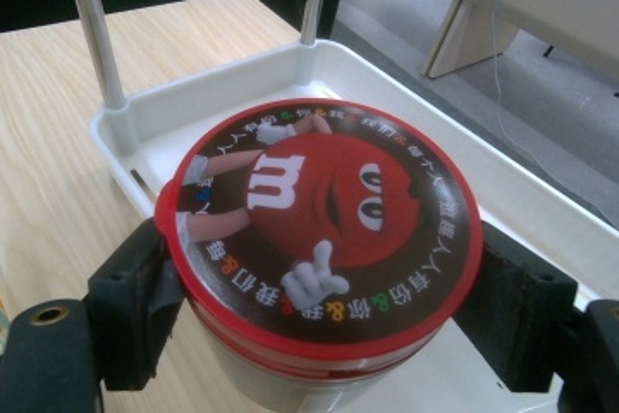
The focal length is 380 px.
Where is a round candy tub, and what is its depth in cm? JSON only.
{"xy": [322, 226], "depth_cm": 7.6}
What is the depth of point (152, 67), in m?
0.384
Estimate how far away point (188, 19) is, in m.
0.450
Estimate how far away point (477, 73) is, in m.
1.672
